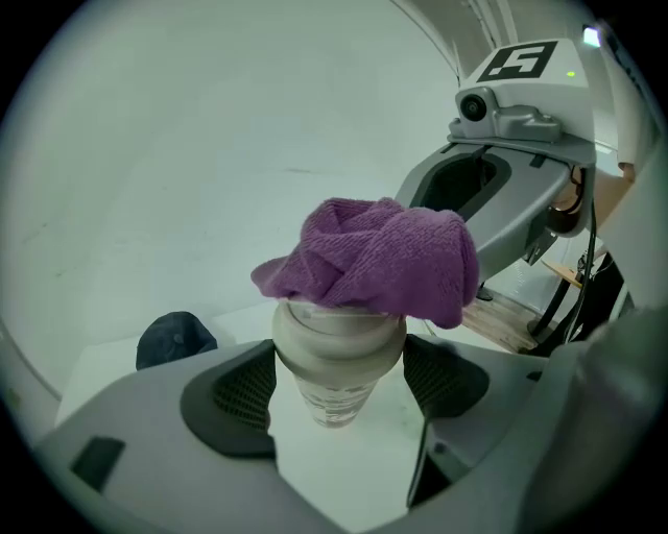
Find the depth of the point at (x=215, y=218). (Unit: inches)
Measured from the camera, the point at (x=215, y=218) is 10.7 inches away.
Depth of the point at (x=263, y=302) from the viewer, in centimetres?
The point at (x=263, y=302) appears at a camera distance of 38.5 centimetres.
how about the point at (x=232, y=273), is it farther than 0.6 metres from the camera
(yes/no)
no
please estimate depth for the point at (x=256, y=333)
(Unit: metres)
From the lens, the point at (x=256, y=333) is about 0.283 metres away.
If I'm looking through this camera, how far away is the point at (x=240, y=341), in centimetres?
Relative to the camera, the point at (x=240, y=341) sits at a depth of 25.7 centimetres.
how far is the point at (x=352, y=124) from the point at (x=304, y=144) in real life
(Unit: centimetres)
Straight-line distance, the point at (x=304, y=144) to the point at (x=352, y=124): 16.4 centimetres.
